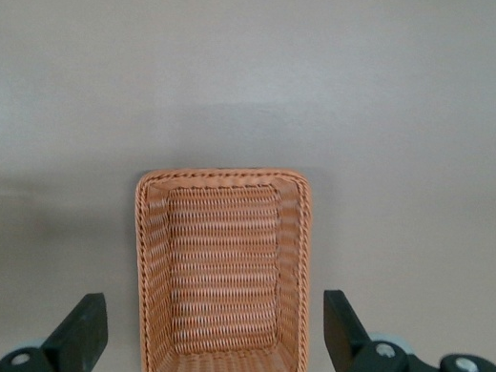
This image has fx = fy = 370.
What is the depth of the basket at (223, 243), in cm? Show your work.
Actual span ~ 24.1 cm
Edge pixels: (139, 279), (307, 279)
Span in pixels = 307 - 139 = 168 px
Distance = focal length * actual span / span in pixels = 370 * 24.1 / 168 = 53.1 cm
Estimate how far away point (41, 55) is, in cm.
53.8
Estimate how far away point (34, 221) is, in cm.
56.4
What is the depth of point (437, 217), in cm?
59.1
